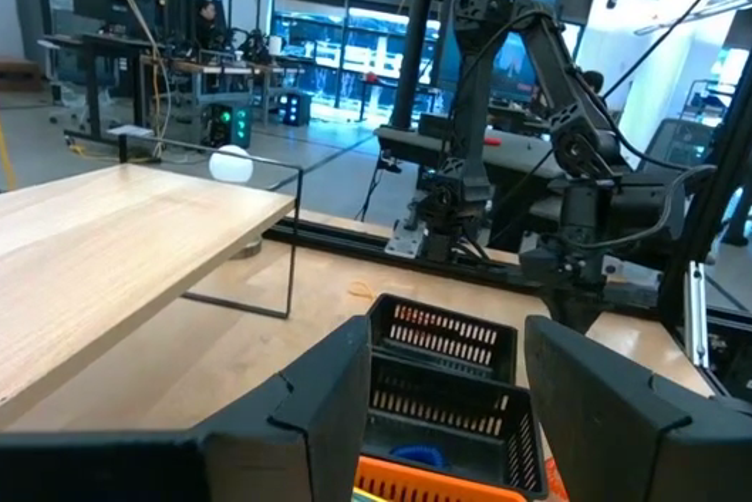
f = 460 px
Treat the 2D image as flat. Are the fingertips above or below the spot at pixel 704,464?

above

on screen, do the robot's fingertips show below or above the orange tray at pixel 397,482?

above

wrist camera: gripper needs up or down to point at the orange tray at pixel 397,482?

down

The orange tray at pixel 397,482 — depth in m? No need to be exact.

approximately 0.29 meters

